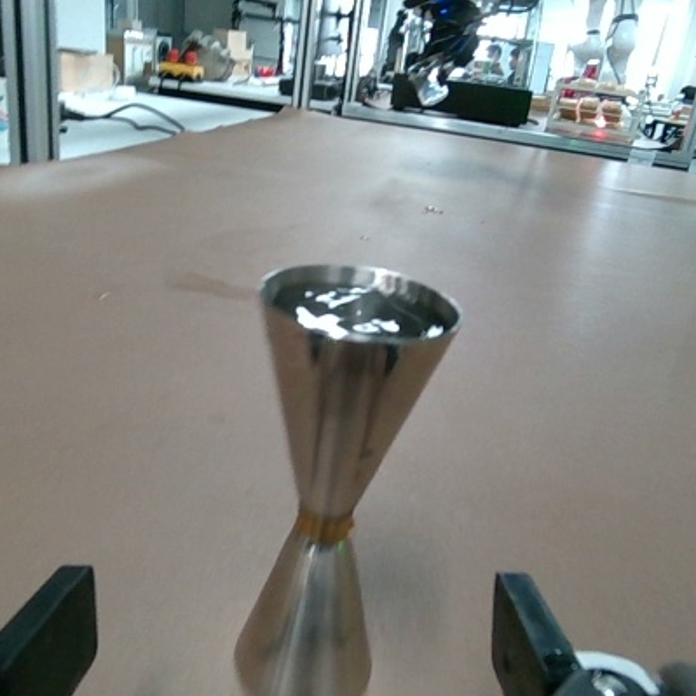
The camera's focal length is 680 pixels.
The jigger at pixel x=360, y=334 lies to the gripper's right.
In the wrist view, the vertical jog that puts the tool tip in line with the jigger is 7 centimetres up.
